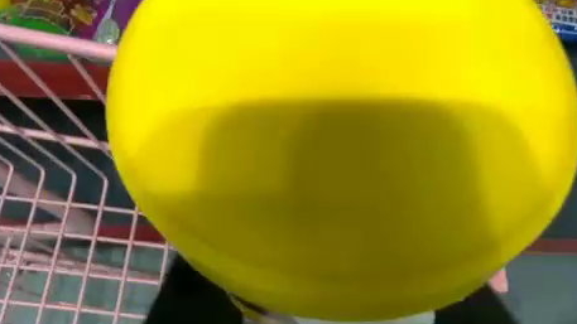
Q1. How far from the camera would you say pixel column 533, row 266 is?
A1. around 87.9 cm

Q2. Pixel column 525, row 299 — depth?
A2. around 85.3 cm

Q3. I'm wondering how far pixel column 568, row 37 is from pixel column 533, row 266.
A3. around 60.0 cm

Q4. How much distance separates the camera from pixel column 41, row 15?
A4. around 44.0 cm

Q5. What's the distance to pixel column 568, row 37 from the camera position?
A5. around 46.0 cm

